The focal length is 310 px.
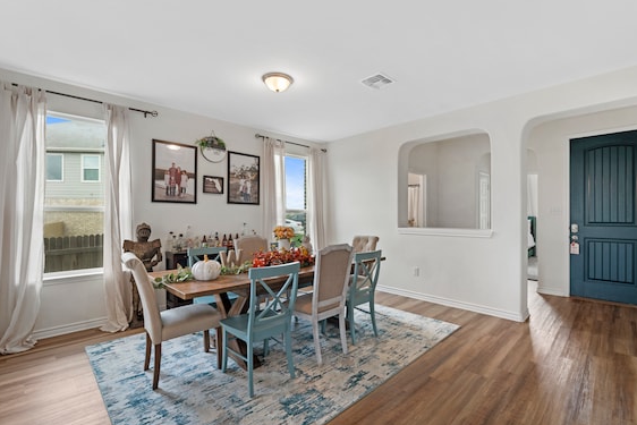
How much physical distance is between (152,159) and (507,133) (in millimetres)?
4380

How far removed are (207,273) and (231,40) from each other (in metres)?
1.90

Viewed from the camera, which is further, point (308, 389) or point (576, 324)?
point (576, 324)

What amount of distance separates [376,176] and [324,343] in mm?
3002

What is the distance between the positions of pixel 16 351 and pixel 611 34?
574 centimetres

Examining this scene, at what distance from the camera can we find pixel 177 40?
2512mm

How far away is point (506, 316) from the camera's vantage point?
3.60m

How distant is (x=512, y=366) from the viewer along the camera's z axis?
8.16 feet

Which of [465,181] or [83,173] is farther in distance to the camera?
[465,181]

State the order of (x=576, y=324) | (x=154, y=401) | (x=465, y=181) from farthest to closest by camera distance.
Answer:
1. (x=465, y=181)
2. (x=576, y=324)
3. (x=154, y=401)

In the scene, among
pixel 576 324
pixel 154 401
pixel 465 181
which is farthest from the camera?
pixel 465 181

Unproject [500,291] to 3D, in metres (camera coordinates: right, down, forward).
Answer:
(2.23, 0.98, 3.68)

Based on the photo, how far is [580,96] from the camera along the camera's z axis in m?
3.08

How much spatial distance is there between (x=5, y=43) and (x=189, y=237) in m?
2.51

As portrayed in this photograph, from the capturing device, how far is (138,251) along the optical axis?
11.4ft

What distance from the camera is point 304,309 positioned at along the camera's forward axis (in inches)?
104

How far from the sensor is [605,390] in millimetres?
2117

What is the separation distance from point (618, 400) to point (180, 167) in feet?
15.9

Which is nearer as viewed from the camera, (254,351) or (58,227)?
(254,351)

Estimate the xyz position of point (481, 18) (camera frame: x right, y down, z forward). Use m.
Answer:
(1.17, -1.39, 2.19)

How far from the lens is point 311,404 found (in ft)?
6.69

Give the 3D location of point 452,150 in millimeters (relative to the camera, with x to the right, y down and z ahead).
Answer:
(2786, -1286, 6286)

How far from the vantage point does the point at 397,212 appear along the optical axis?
481 centimetres
